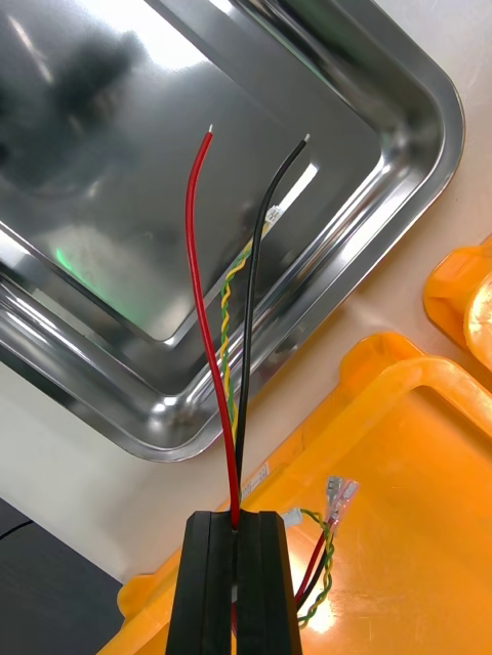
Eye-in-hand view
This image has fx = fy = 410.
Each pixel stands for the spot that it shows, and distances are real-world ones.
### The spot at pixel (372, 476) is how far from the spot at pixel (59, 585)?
Just about 116.0 cm.

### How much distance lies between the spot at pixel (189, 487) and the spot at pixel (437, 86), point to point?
Roughly 27.5 cm.

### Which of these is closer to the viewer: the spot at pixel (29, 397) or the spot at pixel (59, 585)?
It looks like the spot at pixel (29, 397) is nearer.

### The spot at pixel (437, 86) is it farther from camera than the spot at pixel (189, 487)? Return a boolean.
false

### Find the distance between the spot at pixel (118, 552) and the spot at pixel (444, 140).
Somewhere around 33.9 cm.

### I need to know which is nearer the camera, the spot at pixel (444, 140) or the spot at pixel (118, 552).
The closer one is the spot at pixel (444, 140).

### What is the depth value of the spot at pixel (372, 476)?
Its depth is about 27.1 cm.

